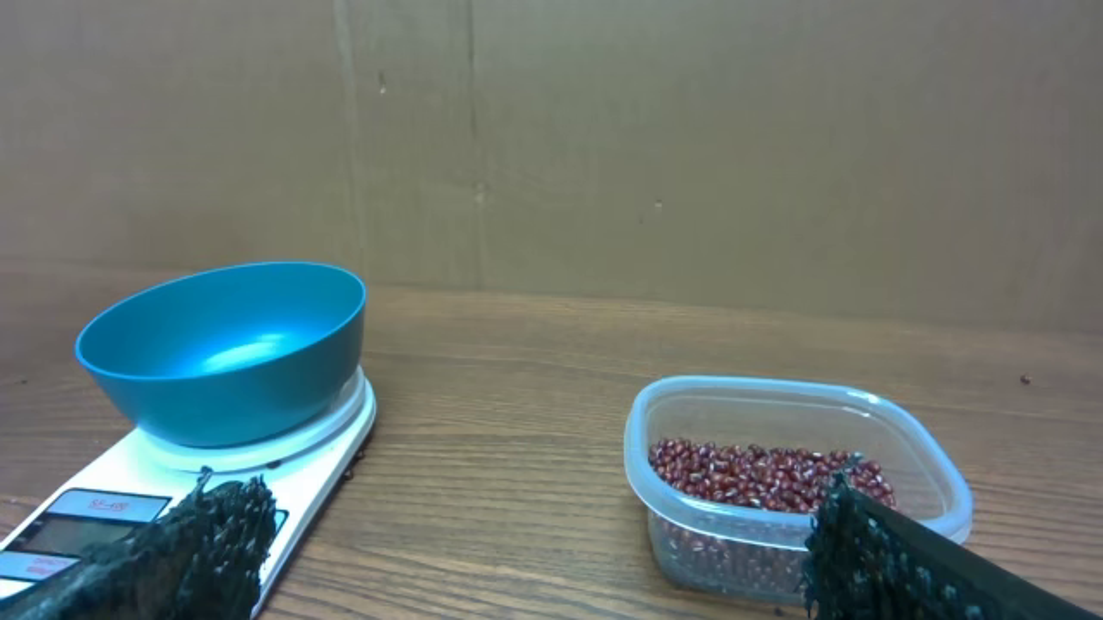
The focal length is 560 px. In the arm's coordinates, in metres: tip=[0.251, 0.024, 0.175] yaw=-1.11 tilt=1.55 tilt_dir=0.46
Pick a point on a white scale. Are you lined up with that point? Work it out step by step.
White scale: at (140, 479)
Going straight down, the gripper lands: below the image
Offset right in the image ≈ -0.244 m
Offset up in the image ≈ 0.186 m
Image right, in the arm's axes = (cos(yaw), sin(yaw)) = (cos(-1.11), sin(-1.11)) = (0.445, -0.896)
Image up, in the arm's axes = (-sin(yaw), cos(yaw)) = (0.896, 0.445)
Move = offset right × image right + offset up × image up = -0.244 × (0.445, -0.896) + 0.186 × (0.896, 0.445) = (0.058, 0.301) m
Target = tip + move = (0.251, 0.024) + (0.058, 0.301) = (0.309, 0.325) m
Length of the move = √(0.058² + 0.301²) = 0.307 m
Lined up (within 0.02 m)? 0.307 ≥ 0.02, so no
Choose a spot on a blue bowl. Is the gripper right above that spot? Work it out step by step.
Blue bowl: at (219, 355)
Going straight down, the gripper lands: below the image
Offset right in the image ≈ -0.245 m
Offset up in the image ≈ 0.290 m
Image right, in the arm's axes = (cos(yaw), sin(yaw)) = (cos(-1.11), sin(-1.11)) = (0.445, -0.896)
Image up, in the arm's axes = (-sin(yaw), cos(yaw)) = (0.896, 0.445)
Move = offset right × image right + offset up × image up = -0.245 × (0.445, -0.896) + 0.290 × (0.896, 0.445) = (0.151, 0.349) m
Target = tip + move = (0.251, 0.024) + (0.151, 0.349) = (0.402, 0.373) m
Length of the move = √(0.151² + 0.349²) = 0.380 m
Lined up (within 0.02 m)? 0.380 ≥ 0.02, so no
